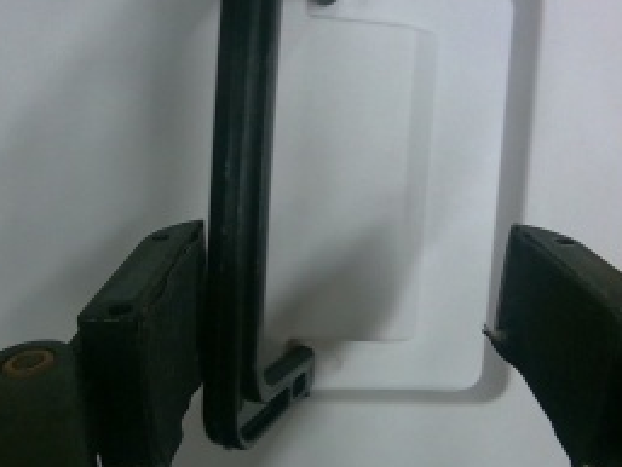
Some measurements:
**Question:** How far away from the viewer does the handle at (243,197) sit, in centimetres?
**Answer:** 8.0 cm.

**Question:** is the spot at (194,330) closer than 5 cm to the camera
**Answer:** No.

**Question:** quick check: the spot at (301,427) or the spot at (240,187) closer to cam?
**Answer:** The spot at (240,187).

